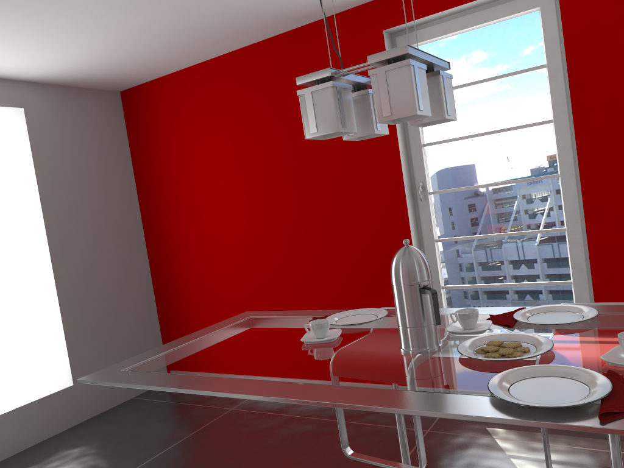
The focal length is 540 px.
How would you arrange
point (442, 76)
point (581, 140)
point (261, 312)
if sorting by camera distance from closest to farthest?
point (442, 76) → point (261, 312) → point (581, 140)

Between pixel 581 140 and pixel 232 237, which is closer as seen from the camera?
pixel 581 140

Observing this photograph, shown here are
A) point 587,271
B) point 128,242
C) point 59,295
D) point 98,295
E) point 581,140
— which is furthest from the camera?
point 128,242

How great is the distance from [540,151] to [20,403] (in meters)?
3.85

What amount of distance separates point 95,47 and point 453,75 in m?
2.28

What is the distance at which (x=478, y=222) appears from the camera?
3.35 m

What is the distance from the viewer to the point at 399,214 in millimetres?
3484

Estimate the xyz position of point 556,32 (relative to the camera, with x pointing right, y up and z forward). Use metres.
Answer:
(1.34, 1.11, 2.97)

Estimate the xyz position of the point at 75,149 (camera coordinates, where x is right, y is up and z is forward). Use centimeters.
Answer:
(-188, 67, 431)

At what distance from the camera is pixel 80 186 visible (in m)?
4.31

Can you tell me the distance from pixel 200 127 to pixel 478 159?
7.15ft

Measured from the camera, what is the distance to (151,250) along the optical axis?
15.7 ft

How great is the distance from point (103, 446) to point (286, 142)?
2412 mm

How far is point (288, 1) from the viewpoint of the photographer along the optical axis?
10.5 ft

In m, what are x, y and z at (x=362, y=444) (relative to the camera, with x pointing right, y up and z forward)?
(0.29, -1.20, 3.09)

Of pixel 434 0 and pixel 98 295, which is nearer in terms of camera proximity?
pixel 434 0

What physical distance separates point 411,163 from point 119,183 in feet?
8.35

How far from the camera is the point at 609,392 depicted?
0.94 m

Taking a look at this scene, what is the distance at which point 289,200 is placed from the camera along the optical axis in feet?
12.9

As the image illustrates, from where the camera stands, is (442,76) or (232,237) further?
(232,237)

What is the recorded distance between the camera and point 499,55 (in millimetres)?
3155

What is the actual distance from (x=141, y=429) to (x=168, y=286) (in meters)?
1.30

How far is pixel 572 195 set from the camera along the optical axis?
3.03m
